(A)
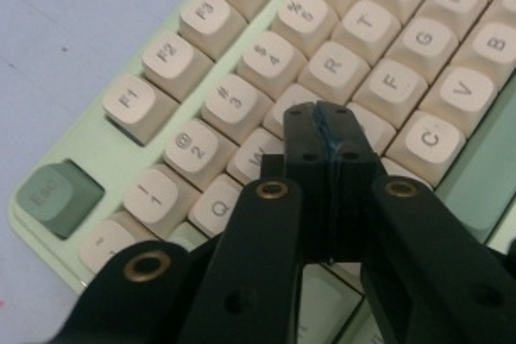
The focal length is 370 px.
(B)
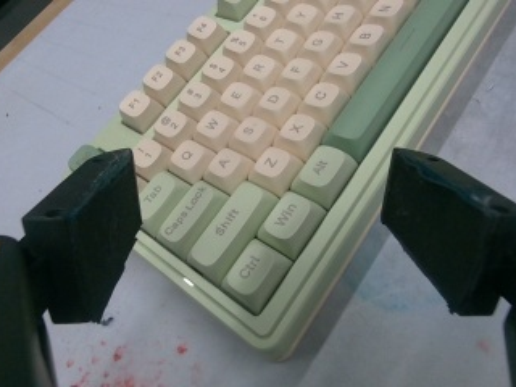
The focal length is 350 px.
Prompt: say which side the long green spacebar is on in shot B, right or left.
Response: Right.

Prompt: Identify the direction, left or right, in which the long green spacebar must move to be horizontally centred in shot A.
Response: Left.

